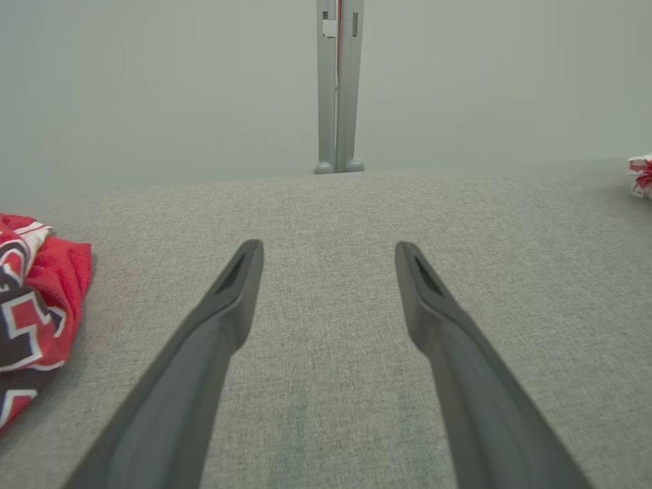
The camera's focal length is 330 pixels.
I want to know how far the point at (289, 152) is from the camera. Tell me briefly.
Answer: Its depth is about 64.6 cm.
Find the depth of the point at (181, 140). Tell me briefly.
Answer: The point at (181, 140) sits about 59.0 cm away.
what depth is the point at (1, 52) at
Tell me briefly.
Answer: That's 45.2 cm.
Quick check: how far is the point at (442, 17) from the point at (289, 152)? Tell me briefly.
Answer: Around 35.4 cm, point to point.
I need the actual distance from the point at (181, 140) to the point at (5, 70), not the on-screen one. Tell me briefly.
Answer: 27.3 cm
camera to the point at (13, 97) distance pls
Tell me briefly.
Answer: Maybe 49.0 cm.
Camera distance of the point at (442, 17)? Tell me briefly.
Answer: It's 55.1 cm away.
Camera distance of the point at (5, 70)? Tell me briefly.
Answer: Its depth is about 46.6 cm.
